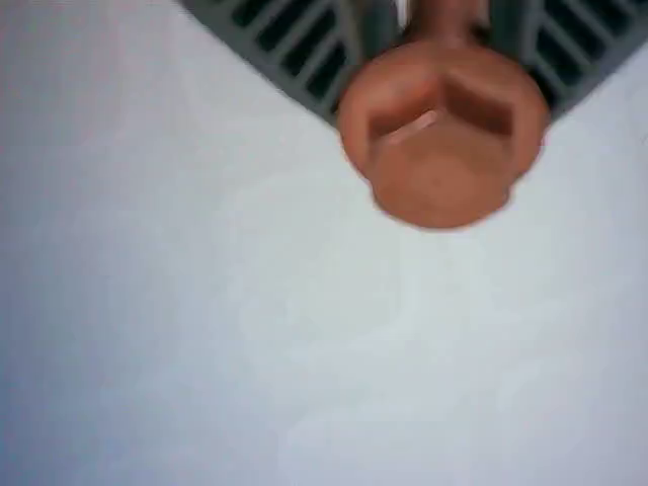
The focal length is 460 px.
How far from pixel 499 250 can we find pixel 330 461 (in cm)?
16.9

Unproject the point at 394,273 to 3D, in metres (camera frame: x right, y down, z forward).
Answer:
(0.050, 0.023, 0.286)

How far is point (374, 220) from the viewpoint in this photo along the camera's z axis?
28.5cm

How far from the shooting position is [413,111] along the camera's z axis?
69mm

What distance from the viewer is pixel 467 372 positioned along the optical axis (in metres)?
0.286

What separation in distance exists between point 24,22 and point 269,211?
19.4 cm

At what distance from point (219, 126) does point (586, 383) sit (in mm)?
276

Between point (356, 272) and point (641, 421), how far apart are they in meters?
0.199

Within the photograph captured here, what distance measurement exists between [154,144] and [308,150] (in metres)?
0.096

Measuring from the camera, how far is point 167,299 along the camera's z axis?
11.49 inches

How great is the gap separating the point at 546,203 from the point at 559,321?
7.3cm

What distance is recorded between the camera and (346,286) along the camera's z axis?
28.7 centimetres

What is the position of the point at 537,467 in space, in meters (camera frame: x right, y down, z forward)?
(0.139, 0.143, 0.287)

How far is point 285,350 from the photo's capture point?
29.0cm

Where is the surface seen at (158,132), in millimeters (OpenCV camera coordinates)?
(-96, -66, 288)

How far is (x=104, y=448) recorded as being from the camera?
0.975 feet

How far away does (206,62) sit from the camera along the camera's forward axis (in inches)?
11.21

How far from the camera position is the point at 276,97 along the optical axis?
0.284 m
